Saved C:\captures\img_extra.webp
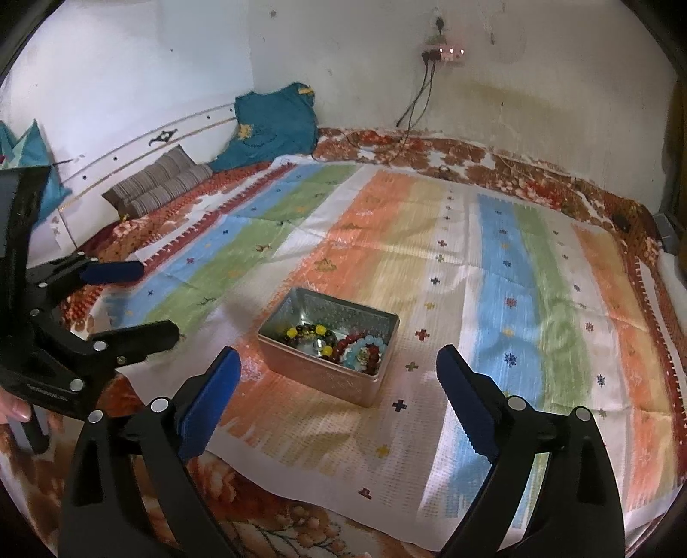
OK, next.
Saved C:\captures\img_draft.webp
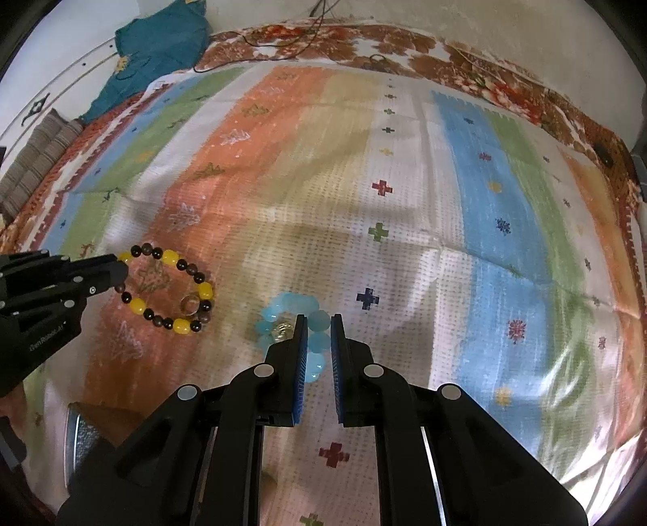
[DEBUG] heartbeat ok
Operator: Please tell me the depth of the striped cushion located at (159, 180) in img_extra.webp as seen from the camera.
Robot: Roughly 72.2 centimeters.
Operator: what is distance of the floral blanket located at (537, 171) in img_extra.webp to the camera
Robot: Looks like 73.7 centimeters.
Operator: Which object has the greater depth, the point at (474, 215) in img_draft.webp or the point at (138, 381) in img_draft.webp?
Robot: I'd go with the point at (474, 215) in img_draft.webp.
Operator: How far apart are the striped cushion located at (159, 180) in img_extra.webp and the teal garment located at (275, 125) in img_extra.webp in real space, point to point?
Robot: That's roughly 53.8 centimeters.
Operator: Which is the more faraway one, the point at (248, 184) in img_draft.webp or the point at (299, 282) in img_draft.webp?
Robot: That would be the point at (248, 184) in img_draft.webp.
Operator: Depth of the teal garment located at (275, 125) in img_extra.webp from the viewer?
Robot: Close to 96.9 centimeters.
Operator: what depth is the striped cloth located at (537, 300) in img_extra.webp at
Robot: The striped cloth located at (537, 300) in img_extra.webp sits about 37.6 centimeters away.
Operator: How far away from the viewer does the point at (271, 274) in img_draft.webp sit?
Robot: The camera is 19.2 centimeters from the point at (271, 274) in img_draft.webp.
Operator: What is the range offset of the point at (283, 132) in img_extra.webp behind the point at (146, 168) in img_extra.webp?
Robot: It's 23.1 centimeters farther away.
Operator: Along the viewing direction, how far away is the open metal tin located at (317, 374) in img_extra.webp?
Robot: The camera is 26.7 centimeters from the open metal tin located at (317, 374) in img_extra.webp.
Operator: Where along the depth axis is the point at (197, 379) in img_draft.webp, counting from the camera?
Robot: About 15.5 centimeters from the camera.
